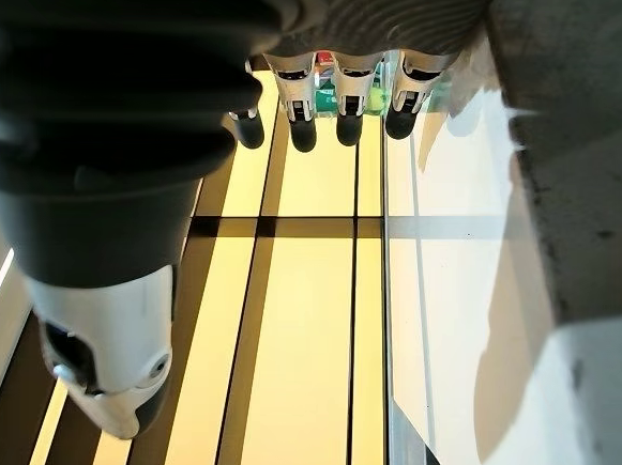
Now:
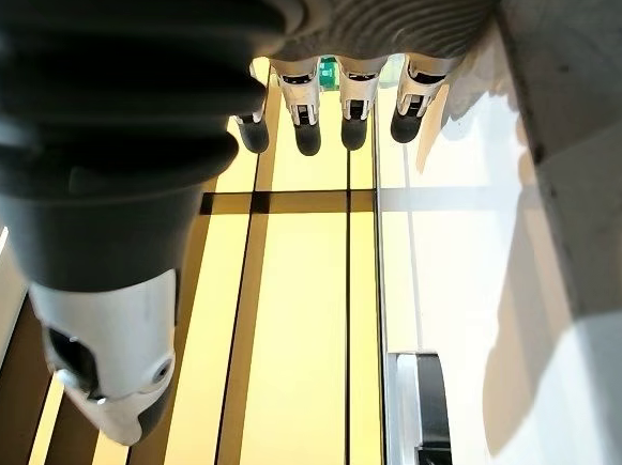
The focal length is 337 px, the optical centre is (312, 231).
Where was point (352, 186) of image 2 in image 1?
[360, 213]
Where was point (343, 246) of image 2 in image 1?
[348, 273]
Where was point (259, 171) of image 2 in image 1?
[266, 197]
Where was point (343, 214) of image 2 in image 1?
[349, 240]
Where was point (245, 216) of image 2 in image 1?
[250, 240]
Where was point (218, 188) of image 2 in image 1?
[225, 212]
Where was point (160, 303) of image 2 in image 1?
on the gripper
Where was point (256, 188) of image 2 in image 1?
[262, 213]
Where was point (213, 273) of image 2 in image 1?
[216, 297]
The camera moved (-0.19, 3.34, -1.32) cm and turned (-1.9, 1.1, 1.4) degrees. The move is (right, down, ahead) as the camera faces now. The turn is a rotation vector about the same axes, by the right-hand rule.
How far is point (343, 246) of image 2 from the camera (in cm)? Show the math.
Same point in image 1: (348, 273)
Lens distortion: small
With the camera's turn undone = (348, 273) rotated by (1.9, -1.1, -1.4) degrees = (342, 261)
Shift in y = 261 − 246 = 15 px
Pixels from centre = 261 − 231 = 30 px
Depth = (focal length × move down − pixels from centre × move ahead) ÷ shift = (337 × 3.34 − 30 × (-1.32)) ÷ 15 = (1125.58 − (-39.6)) ÷ 15 = 1165.18 ÷ 15 = 77.7 cm
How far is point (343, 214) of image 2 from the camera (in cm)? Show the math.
Same point in image 1: (349, 240)
Lens distortion: small
With the camera's turn undone = (349, 240) rotated by (1.9, -1.1, -1.4) degrees = (343, 228)
Shift in y = 228 − 214 = 14 px
Pixels from centre = 228 − 231 = -3 px
Depth = (focal length × move down − pixels from centre × move ahead) ÷ shift = (337 × 3.34 − (-3) × (-1.32)) ÷ 14 = (1125.58 − 3.96) ÷ 14 = 1121.62 ÷ 14 = 80.1 cm
